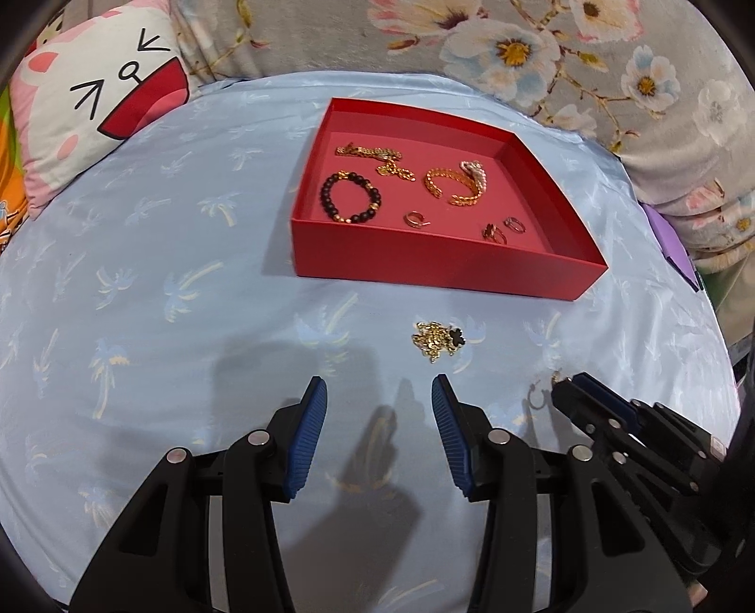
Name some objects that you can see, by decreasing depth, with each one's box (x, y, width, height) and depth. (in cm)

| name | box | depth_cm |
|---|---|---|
| gold ring | [503, 216, 23, 18] | 26.5 |
| gold ring | [424, 168, 57, 38] | 26.1 |
| red box | [291, 99, 316, 201] | 25.8 |
| gold ring | [482, 224, 25, 21] | 24.2 |
| gold ring | [403, 211, 27, 18] | 24.1 |
| black bead bracelet | [320, 170, 61, 54] | 22.2 |
| gold hair clip | [412, 322, 54, 41] | 18.1 |

